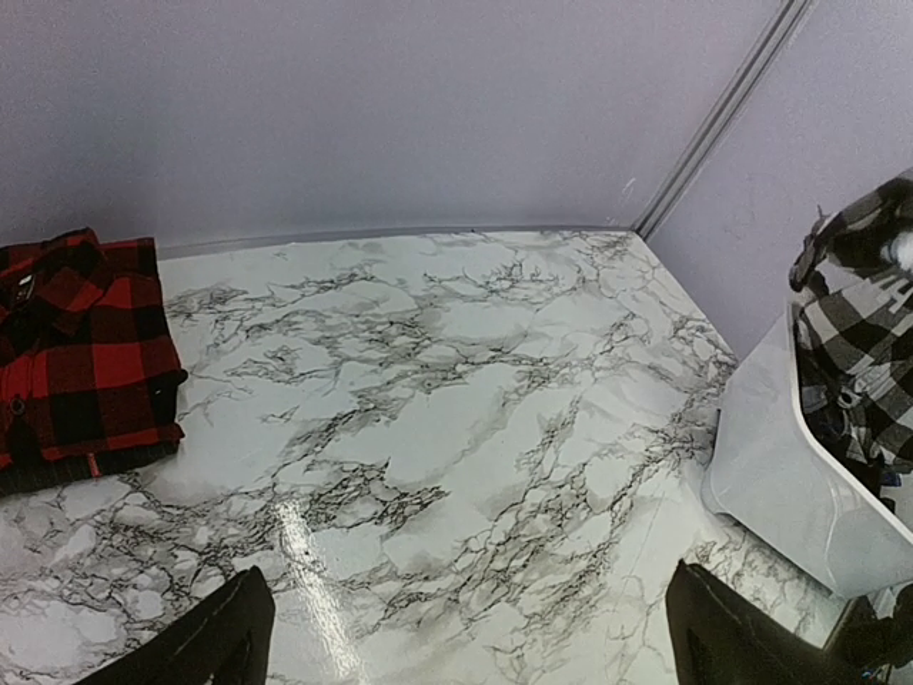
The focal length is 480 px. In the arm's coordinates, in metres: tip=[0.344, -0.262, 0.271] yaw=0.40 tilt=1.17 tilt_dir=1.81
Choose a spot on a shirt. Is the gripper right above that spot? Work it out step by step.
Shirt: at (93, 374)
Where the gripper would land: (340, 660)
Error right in the image ≈ -0.214 m
Error up in the image ≈ 0.148 m
Image right, in the arm's axes = (cos(yaw), sin(yaw)) = (cos(0.40), sin(0.40)) = (0.921, 0.389)
Image up, in the arm's axes = (-sin(yaw), cos(yaw)) = (-0.389, 0.921)
Move = error right * image right + error up * image up = -0.214 * (0.921, 0.389) + 0.148 * (-0.389, 0.921) = (-0.255, 0.053) m
New position = tip + move = (0.344, -0.262) + (-0.255, 0.053) = (0.089, -0.209) m
Length of the move = sqrt((-0.255)^2 + 0.053^2) = 0.260 m
Lined up (within 0.02 m)? 0.260 >= 0.02, so no
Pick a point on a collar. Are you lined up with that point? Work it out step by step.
Collar: at (72, 271)
Where the gripper would land: (340, 660)
Error right in the image ≈ -0.273 m
Error up in the image ≈ 0.222 m
Image right, in the arm's axes = (cos(yaw), sin(yaw)) = (cos(0.40), sin(0.40)) = (0.921, 0.389)
Image up, in the arm's axes = (-sin(yaw), cos(yaw)) = (-0.389, 0.921)
Move = error right * image right + error up * image up = -0.273 * (0.921, 0.389) + 0.222 * (-0.389, 0.921) = (-0.338, 0.098) m
New position = tip + move = (0.344, -0.262) + (-0.338, 0.098) = (0.006, -0.164) m
Length of the move = sqrt((-0.338)^2 + 0.098^2) = 0.352 m
Lined up (within 0.02 m)? 0.352 >= 0.02, so no
